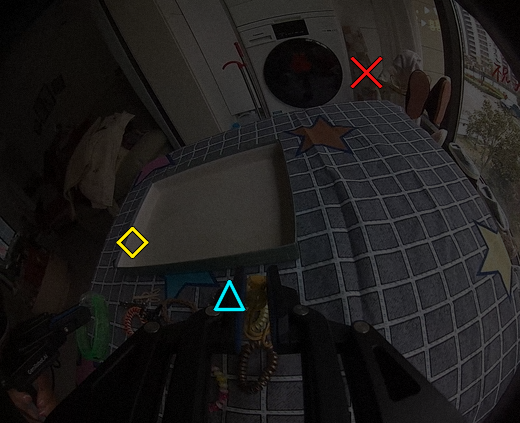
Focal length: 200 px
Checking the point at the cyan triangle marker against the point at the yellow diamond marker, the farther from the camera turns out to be the point at the yellow diamond marker.
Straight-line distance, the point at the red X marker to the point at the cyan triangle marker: 149 centimeters.
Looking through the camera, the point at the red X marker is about 87 centimeters away.
